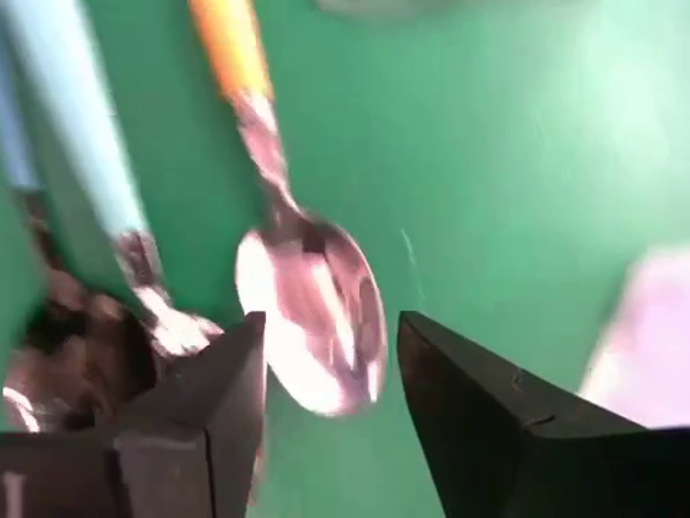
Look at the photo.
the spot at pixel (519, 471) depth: 0.07 metres
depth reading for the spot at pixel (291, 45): 0.15 metres
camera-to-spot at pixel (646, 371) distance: 0.20 metres
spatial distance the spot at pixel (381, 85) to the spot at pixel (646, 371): 0.15 metres
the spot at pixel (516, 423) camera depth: 0.06 metres
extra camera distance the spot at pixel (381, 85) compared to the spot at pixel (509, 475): 0.09 metres
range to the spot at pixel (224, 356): 0.08 metres
